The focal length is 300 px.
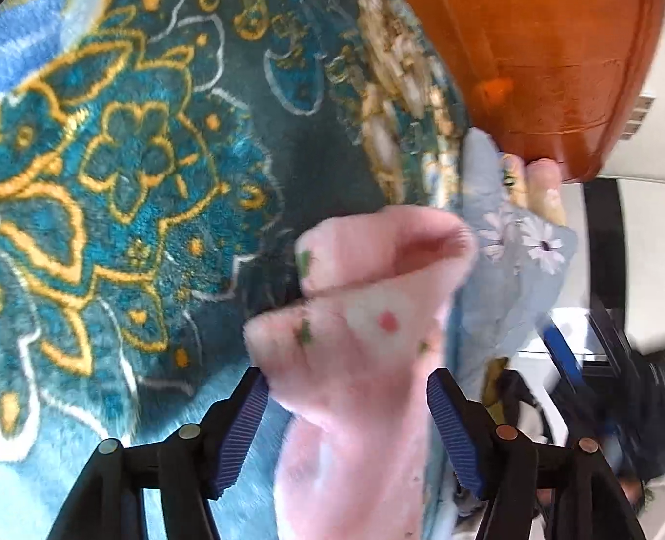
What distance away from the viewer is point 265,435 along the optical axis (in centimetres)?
13.3

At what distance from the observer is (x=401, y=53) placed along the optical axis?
1.011 ft

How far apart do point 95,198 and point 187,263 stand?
44mm

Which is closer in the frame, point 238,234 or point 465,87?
point 238,234

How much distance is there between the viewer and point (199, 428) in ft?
0.233

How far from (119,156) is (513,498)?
14.6cm

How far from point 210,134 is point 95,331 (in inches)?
3.46

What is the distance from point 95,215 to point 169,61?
70mm

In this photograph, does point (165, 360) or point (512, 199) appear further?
point (512, 199)

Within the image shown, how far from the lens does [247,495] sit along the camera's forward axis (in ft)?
0.382

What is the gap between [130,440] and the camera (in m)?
0.075

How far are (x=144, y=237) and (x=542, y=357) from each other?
6.436ft

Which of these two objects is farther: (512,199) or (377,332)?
(512,199)

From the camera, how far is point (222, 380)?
0.115m

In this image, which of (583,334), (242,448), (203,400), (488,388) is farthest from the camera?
(583,334)

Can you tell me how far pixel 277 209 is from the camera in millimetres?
146

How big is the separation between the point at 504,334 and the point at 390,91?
88.3cm

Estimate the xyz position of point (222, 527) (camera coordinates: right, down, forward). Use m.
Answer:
(-0.056, 0.124, 0.099)

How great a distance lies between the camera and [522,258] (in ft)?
2.591

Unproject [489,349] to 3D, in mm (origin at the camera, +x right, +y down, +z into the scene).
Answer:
(289, 143, 484)

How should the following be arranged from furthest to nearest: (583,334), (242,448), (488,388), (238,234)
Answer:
(583,334)
(488,388)
(238,234)
(242,448)

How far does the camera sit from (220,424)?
0.074 meters

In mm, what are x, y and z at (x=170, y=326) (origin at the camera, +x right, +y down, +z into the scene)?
(-59, 19, 96)
